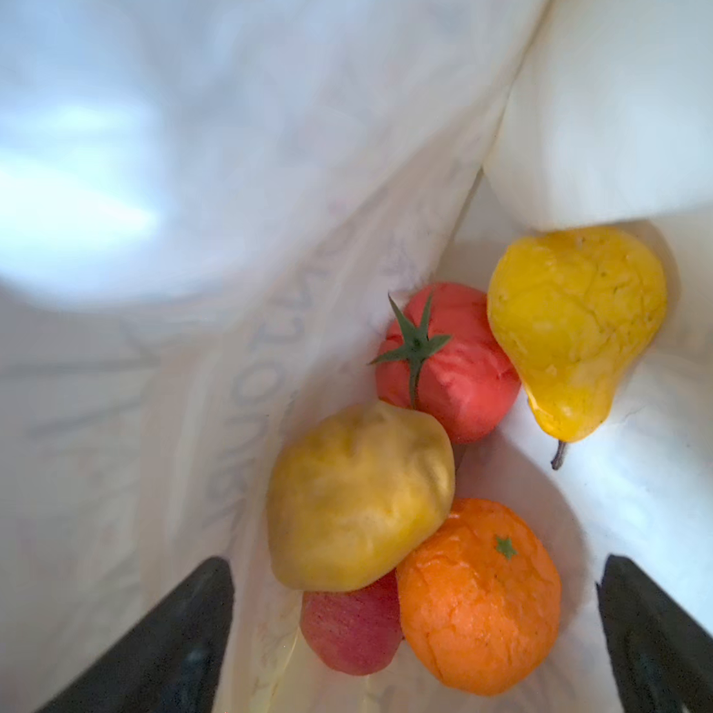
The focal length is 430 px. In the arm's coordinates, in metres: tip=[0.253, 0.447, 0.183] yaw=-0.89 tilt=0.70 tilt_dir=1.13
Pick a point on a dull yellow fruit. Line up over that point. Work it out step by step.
Dull yellow fruit: at (363, 481)
Where the gripper would land: (490, 494)
Offset right in the image ≈ -0.041 m
Offset up in the image ≈ 0.009 m
Image right, in the arm's axes = (cos(yaw), sin(yaw)) = (cos(-0.89), sin(-0.89)) = (0.629, -0.777)
Image up, in the arm's axes = (-sin(yaw), cos(yaw)) = (0.777, 0.629)
Move = offset right × image right + offset up × image up = -0.041 × (0.629, -0.777) + 0.009 × (0.777, 0.629) = (-0.019, 0.038) m
New position = tip + move = (0.253, 0.447) + (-0.019, 0.038) = (0.234, 0.485) m
Length of the move = √((-0.019)² + 0.038²) = 0.042 m
Lined up already (within 0.02 m)? 0.042 ≥ 0.02, so no
